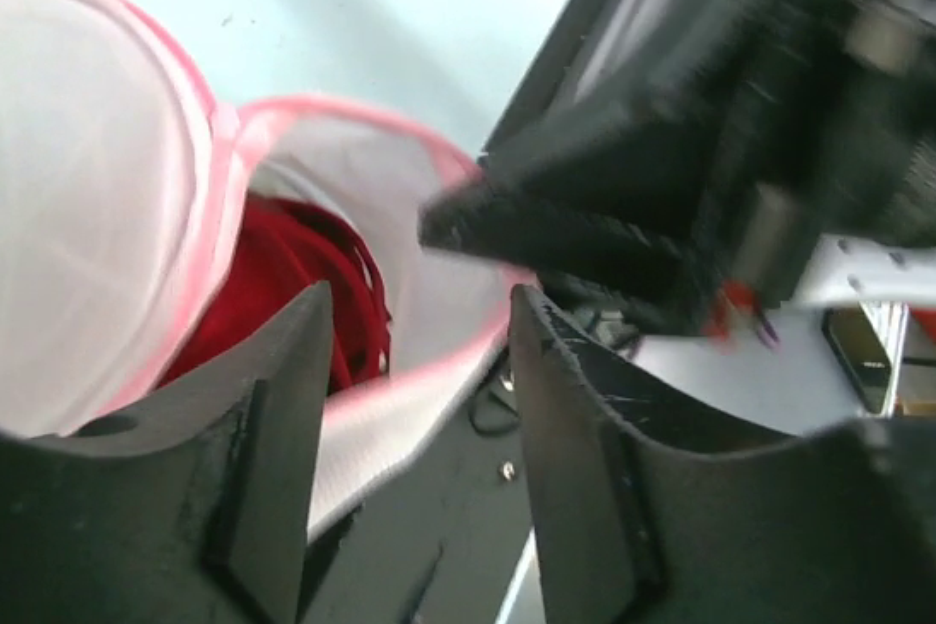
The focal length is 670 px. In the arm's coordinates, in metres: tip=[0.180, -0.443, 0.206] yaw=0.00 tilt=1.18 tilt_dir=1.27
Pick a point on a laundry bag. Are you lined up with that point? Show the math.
Laundry bag: at (57, 183)
Going straight down, the gripper lands at: (173, 333)
Error right in the picture ≈ -0.054 m
Error up in the picture ≈ 0.057 m
Picture right, in the arm's axes = (cos(yaw), sin(yaw)) = (cos(0.00), sin(0.00)) = (1.000, 0.000)
Picture up, in the arm's axes = (-sin(yaw), cos(yaw)) = (0.000, 1.000)
Move = error right × picture right + error up × picture up = -0.054 × (1.000, 0.000) + 0.057 × (0.000, 1.000) = (-0.054, 0.057) m
Goal = tip + move = (0.180, -0.443) + (-0.054, 0.057) = (0.126, -0.386) m
Length of the move = √((-0.054)² + 0.057²) = 0.079 m
Lined up (within 0.02 m)? 0.079 ≥ 0.02, so no
